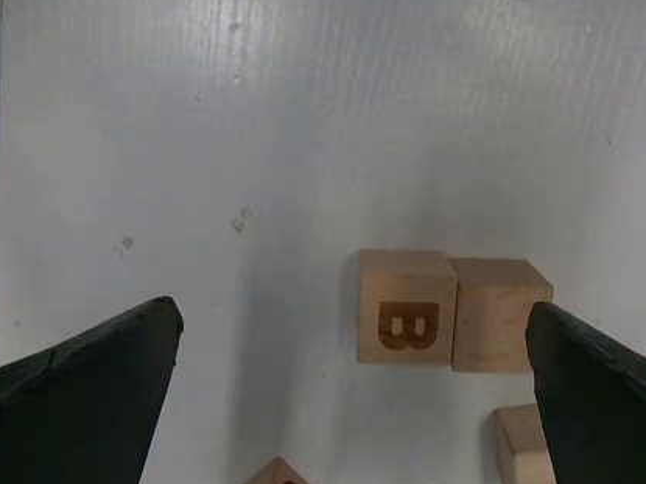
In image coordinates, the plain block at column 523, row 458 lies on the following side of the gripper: right.
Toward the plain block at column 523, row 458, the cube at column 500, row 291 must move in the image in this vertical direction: down.
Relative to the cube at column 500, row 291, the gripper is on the left.
